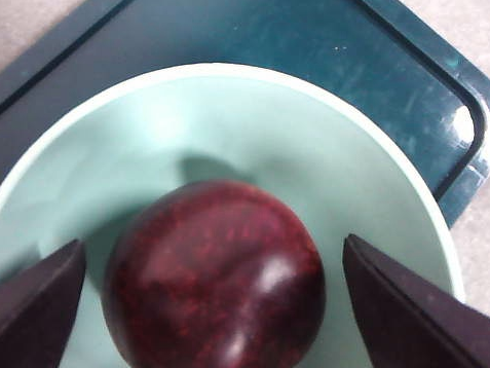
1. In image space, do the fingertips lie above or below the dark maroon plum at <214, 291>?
Above.
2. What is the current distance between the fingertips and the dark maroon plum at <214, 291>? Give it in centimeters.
1.8 cm.
